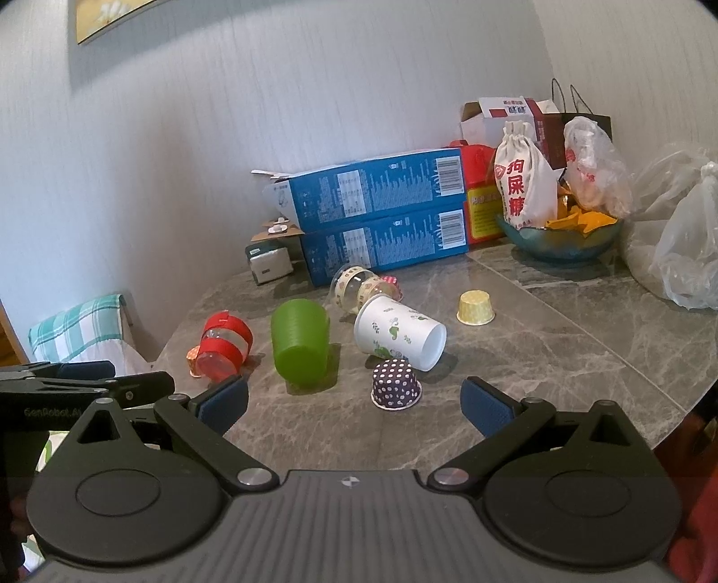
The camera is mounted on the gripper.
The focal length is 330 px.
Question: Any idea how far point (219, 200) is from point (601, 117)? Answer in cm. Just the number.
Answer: 103.2

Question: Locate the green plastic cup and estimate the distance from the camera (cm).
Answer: (300, 345), 33.4 cm

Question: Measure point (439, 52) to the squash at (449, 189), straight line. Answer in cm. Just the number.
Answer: Not visible

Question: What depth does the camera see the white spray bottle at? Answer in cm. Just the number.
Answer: Not in view

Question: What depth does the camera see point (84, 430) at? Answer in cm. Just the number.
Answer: 6.0

